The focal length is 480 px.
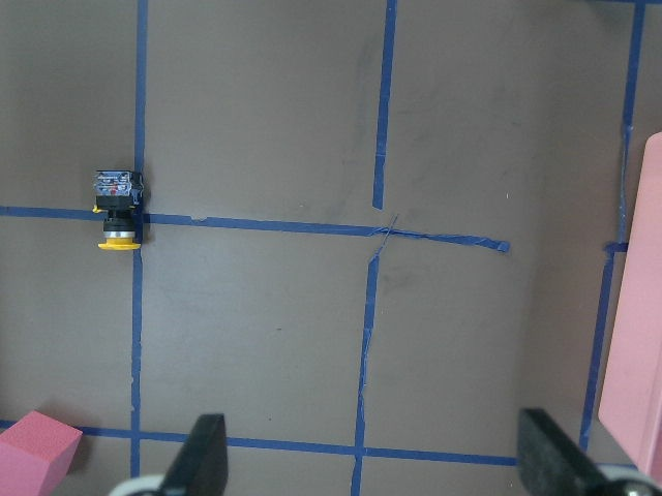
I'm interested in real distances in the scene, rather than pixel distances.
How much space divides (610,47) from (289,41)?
30.9cm

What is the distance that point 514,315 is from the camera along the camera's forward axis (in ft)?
1.611

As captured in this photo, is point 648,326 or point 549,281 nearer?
point 648,326

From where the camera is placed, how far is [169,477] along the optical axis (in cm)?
11.2

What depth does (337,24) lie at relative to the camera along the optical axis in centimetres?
46.3

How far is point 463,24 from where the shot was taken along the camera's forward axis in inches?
18.06

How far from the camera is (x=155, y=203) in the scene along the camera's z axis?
49.1cm

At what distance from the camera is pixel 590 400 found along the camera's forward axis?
499mm

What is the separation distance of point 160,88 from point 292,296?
0.246 metres

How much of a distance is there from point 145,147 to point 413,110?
0.270m

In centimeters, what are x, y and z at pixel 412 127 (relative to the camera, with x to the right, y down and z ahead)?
(7.8, -12.0, 47.2)

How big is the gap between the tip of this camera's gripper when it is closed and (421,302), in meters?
0.341

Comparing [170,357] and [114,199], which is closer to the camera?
[114,199]

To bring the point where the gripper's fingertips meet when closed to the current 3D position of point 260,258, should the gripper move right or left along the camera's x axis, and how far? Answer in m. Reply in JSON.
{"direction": "left", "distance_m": 0.086}

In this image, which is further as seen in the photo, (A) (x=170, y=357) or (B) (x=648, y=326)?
(A) (x=170, y=357)

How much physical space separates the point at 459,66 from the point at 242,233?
269 millimetres

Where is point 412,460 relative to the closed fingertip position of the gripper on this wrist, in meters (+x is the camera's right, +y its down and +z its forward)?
(0.073, 0.168, 0.352)

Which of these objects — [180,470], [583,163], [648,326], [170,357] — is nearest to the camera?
[180,470]

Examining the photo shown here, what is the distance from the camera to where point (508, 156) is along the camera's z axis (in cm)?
47.3

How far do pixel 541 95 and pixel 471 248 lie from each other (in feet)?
0.533

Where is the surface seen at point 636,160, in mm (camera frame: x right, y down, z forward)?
(298, -87, 469)

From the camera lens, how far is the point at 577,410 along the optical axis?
1.643ft

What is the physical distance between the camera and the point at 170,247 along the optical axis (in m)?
0.495

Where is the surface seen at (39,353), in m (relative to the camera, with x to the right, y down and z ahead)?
(-0.314, 0.112, 0.514)

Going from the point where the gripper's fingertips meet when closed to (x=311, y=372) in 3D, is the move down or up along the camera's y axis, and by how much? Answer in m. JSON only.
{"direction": "down", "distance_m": 0.071}

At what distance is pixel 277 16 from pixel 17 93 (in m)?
0.275

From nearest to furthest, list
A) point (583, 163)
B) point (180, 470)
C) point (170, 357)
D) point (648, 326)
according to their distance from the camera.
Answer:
point (180, 470)
point (648, 326)
point (583, 163)
point (170, 357)
